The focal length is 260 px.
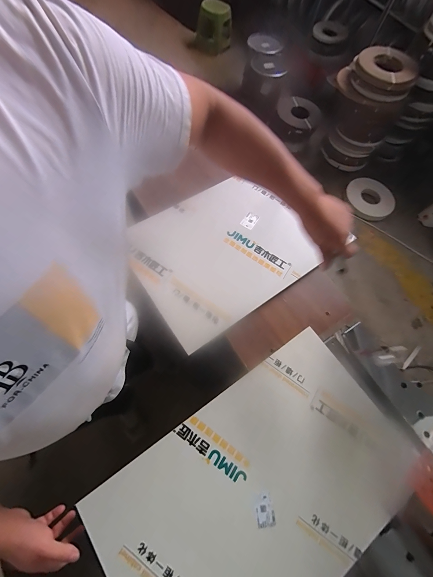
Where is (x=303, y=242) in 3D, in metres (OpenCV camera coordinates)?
(0.259, -0.138, 0.785)

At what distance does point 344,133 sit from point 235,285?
6.618ft

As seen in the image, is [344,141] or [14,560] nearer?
[14,560]

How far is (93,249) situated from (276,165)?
1.118 feet

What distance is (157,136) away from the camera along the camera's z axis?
0.33 m

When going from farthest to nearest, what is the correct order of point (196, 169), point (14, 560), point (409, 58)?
point (409, 58) → point (196, 169) → point (14, 560)

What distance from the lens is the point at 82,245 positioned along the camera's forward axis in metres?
0.26

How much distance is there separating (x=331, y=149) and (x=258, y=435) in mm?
2345

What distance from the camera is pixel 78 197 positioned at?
0.796ft

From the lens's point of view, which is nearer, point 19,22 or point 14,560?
point 19,22

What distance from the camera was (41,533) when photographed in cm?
45.1

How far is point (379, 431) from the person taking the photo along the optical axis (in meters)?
0.58

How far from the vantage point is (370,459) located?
562mm

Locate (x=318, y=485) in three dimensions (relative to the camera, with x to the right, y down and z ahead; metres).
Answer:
(0.213, 0.413, 0.550)

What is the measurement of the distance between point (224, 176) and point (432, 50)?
206.4 cm

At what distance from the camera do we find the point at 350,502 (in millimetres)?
540

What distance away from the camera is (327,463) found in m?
0.57

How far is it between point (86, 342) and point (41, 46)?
0.27 metres

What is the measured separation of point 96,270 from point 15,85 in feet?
0.52

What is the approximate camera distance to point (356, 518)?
1.739 feet

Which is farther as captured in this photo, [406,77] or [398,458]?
[406,77]

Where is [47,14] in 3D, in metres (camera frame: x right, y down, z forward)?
(-0.124, -0.202, 0.194)

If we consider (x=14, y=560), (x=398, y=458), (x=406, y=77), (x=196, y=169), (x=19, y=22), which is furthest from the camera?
(x=406, y=77)
